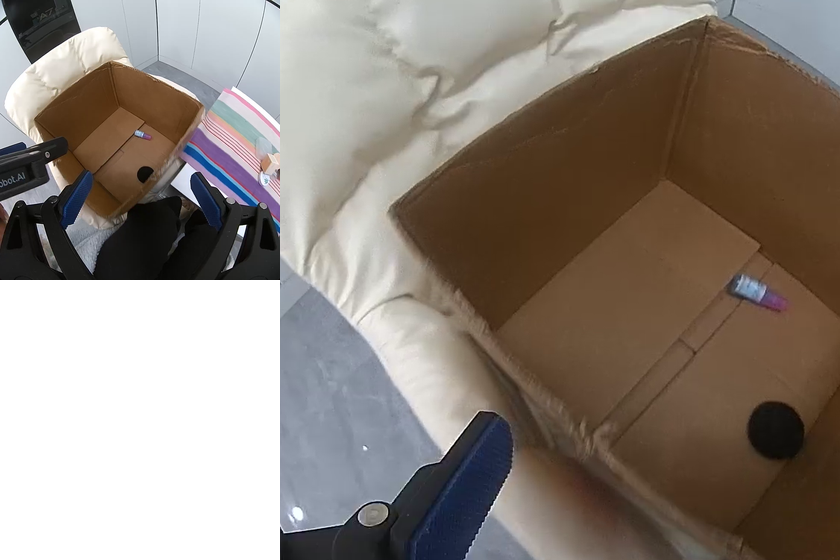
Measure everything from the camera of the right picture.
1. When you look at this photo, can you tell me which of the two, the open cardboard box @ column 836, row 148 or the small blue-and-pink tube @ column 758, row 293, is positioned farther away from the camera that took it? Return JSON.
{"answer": "small blue-and-pink tube"}
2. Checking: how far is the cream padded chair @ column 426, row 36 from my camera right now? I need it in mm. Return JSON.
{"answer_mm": 341}
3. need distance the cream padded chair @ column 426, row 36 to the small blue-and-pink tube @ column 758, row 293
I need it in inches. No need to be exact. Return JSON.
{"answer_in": 15}
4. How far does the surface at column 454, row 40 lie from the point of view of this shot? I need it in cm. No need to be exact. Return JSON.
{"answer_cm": 36}
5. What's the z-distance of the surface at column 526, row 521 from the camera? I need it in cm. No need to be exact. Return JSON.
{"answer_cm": 26}
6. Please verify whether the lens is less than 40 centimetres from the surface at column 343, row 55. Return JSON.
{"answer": true}
